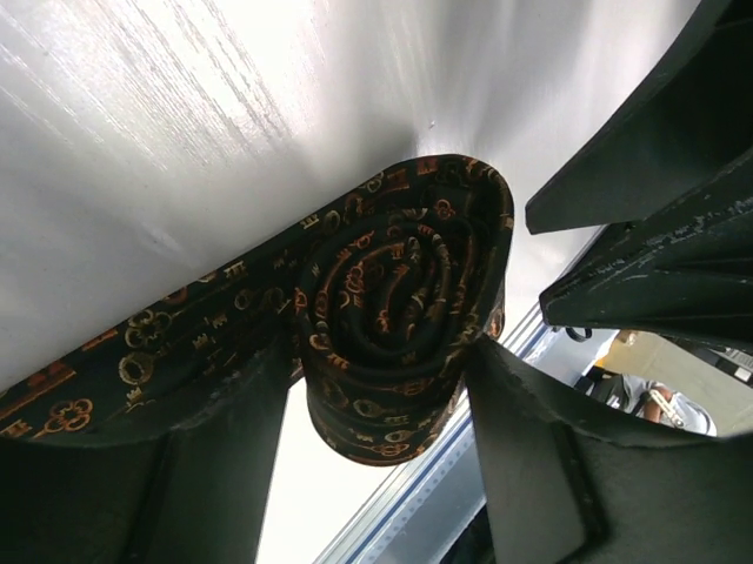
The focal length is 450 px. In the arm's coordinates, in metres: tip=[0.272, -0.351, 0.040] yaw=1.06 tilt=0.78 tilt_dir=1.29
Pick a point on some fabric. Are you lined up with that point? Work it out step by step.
Fabric: at (382, 282)
Going straight down, the gripper lands at: (370, 339)
Error right in the image ≈ 0.006 m
Error up in the image ≈ 0.022 m
Image right, in the arm's axes = (cos(yaw), sin(yaw)) = (cos(1.06), sin(1.06)) = (0.489, 0.872)
Image up, in the arm's axes = (-sin(yaw), cos(yaw)) = (-0.872, 0.489)
Move = error right × image right + error up × image up = 0.006 × (0.489, 0.872) + 0.022 × (-0.872, 0.489) = (-0.016, 0.016) m
Target = tip + move = (0.272, -0.351) + (-0.016, 0.016) = (0.256, -0.335) m
Length of the move = √((-0.016)² + 0.016²) = 0.023 m
Lined up (within 0.02 m)? 0.023 ≥ 0.02, so no
